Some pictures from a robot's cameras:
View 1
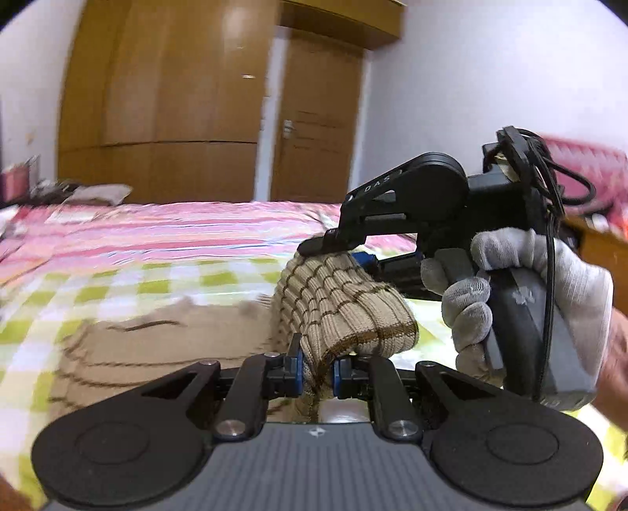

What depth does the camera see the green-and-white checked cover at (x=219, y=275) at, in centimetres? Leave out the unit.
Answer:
49.6
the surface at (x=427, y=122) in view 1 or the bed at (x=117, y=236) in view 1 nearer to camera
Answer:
bed at (x=117, y=236) in view 1
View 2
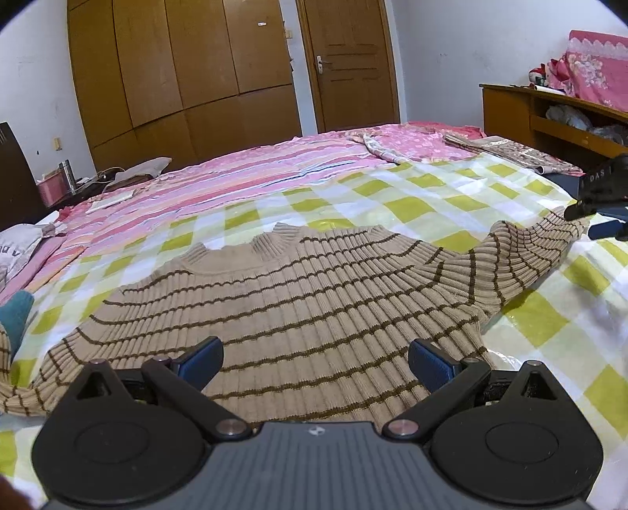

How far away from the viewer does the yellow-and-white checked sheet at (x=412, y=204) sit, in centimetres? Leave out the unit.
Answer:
38.5
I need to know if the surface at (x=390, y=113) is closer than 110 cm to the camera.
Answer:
nope
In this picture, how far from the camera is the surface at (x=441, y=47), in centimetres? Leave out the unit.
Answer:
179.9
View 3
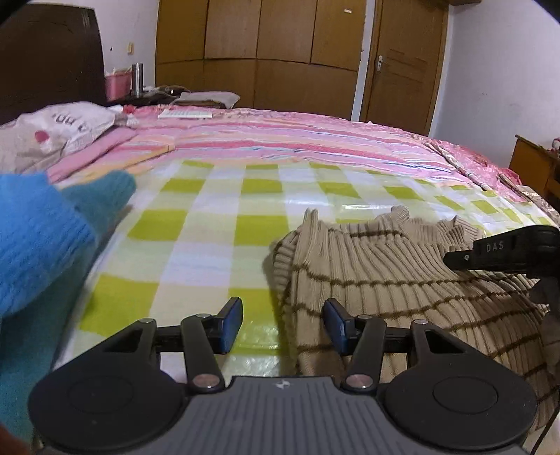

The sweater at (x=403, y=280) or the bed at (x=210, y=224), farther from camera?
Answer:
bed
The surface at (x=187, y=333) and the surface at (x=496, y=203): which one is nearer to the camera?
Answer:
surface at (x=187, y=333)
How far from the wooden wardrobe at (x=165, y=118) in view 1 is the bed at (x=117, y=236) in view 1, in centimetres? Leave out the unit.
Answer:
158.5
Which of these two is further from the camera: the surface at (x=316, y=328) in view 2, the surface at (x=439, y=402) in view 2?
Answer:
surface at (x=316, y=328) in view 2
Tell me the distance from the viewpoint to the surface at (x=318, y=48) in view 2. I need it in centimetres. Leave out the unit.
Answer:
218.4
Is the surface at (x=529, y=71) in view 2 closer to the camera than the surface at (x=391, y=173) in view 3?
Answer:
nope
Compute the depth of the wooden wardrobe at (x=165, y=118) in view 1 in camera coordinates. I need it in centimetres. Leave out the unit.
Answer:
172.8
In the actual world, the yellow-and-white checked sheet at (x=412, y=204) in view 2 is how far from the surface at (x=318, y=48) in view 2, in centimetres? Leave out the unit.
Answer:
270.8
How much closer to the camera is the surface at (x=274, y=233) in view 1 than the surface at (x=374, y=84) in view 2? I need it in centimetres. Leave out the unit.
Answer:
169.2
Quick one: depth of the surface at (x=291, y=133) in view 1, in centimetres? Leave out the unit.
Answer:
271.1
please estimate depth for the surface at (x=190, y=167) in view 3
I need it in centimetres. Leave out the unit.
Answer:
41.6
